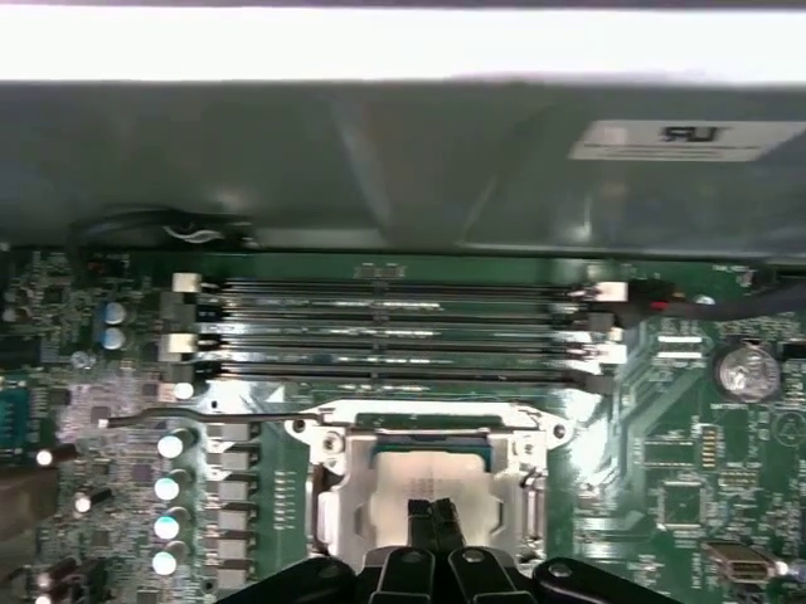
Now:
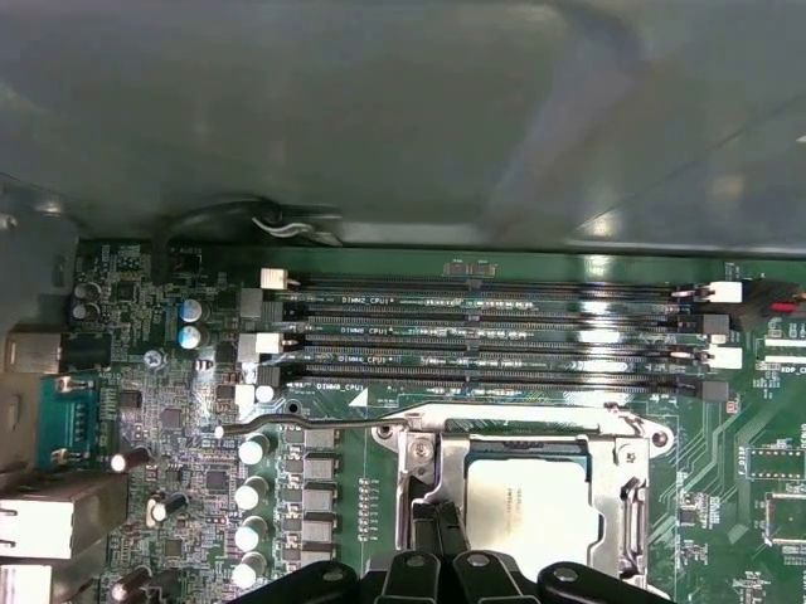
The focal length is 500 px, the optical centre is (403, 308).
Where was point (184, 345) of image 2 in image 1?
[107, 346]
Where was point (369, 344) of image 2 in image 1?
[284, 343]
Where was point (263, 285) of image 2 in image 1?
[175, 288]
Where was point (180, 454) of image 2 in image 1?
[107, 449]
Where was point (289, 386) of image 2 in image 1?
[208, 384]
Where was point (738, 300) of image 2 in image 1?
[624, 299]
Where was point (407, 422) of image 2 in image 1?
[319, 416]
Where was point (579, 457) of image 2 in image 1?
[481, 449]
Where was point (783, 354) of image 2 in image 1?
[676, 349]
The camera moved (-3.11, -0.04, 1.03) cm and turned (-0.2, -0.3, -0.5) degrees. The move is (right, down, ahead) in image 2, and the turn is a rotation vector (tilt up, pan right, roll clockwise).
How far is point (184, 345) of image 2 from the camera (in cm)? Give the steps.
Match in image 1: (107, 346)
Lens distortion: small
Corrected for the turn = (107, 346) rotated by (0.2, 0.3, 0.5) degrees = (110, 342)
Shift in x = 110 - 184 = -74 px
Pixels from centre = 110 - 403 = -293 px
Depth = (focal length * move right - pixels from centre * move ahead) / shift = (500 * (-3.11) - (-293) * 1.03) / (-74) = (-1555 - (-301.79)) / (-74) = -1253.21 / (-74) = 16.9 cm
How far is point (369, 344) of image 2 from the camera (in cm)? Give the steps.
Match in image 1: (284, 343)
Lens distortion: small
Corrected for the turn = (284, 343) rotated by (0.2, 0.3, 0.5) degrees = (286, 340)
Shift in x = 286 - 369 = -83 px
Pixels from centre = 286 - 403 = -117 px
Depth = (focal length * move right - pixels from centre * move ahead) / shift = (500 * (-3.11) - (-117) * 1.03) / (-83) = (-1555 - (-120.51)) / (-83) = -1434.49 / (-83) = 17.3 cm
